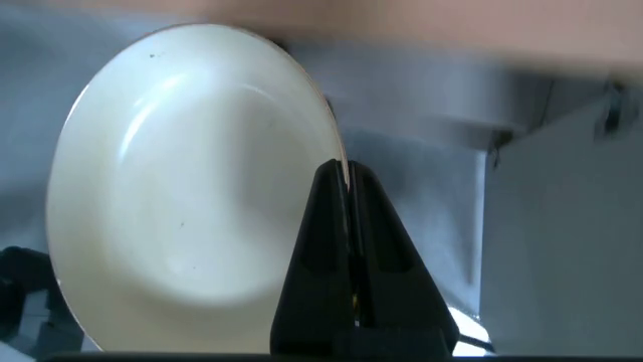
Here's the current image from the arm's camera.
How much distance lies between the shallow bowl located at [191, 181] and pixel [209, 224], point to point?
A) 0.023 m
B) 0.039 m
C) 0.065 m
Answer: A) 0.023 m
Is the shallow bowl located at [191, 181] at a shallower depth than pixel [540, 143]?
A) Yes
B) No
Answer: A) Yes
How much farther from the viewer is pixel [369, 139] than pixel [279, 16]?
A) 1.527 m
B) 3.147 m
C) 0.741 m
D) 6.486 m
Answer: C) 0.741 m
How far is pixel [214, 47] from me, looking through this camera?
A) 0.142 m
B) 0.068 m
C) 0.206 m
D) 0.098 m
Answer: A) 0.142 m
Along the viewing direction, how far away is pixel [450, 210]?
A) 0.889 m
B) 1.584 m
Answer: A) 0.889 m
how far away is pixel [209, 224] from the camera in this shot
A) 0.163 m
B) 0.307 m
C) 0.086 m
D) 0.579 m
Answer: A) 0.163 m
Pixel [267, 265] to pixel [540, 143], how far?
A) 0.088 m
B) 0.182 m
C) 0.378 m
Answer: C) 0.378 m
